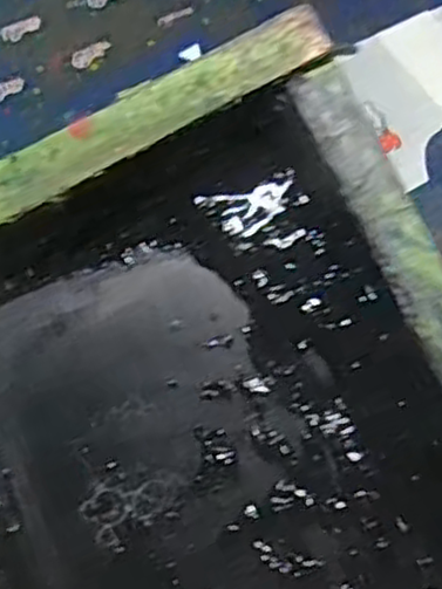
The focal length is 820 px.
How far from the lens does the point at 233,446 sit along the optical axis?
30.9 cm

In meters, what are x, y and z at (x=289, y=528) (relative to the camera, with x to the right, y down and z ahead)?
(0.025, 0.087, 0.305)

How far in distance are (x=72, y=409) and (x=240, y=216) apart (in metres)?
0.099

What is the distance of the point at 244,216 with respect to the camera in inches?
12.19

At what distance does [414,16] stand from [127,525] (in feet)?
1.745

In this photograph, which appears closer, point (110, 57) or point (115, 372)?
point (115, 372)

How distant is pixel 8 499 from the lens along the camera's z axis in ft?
1.033

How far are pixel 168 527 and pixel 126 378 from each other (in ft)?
0.192

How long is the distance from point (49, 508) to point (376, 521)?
12.3 cm

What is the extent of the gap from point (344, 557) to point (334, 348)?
76mm

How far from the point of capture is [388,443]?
0.983 ft

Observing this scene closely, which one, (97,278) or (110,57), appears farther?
(110,57)

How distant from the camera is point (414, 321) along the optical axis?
0.271 metres

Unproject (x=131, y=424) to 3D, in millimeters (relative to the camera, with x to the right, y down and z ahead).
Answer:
(-34, 50, 314)

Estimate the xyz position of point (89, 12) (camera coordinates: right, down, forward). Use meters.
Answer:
(-0.109, -0.233, 0.679)

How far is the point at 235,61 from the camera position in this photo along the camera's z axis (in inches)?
10.85

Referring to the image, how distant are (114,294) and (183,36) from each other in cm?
41.5

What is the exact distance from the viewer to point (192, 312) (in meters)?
0.313

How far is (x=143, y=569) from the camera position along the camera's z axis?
309 mm

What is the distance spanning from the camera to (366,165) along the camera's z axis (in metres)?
0.275

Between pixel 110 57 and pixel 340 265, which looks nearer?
pixel 340 265
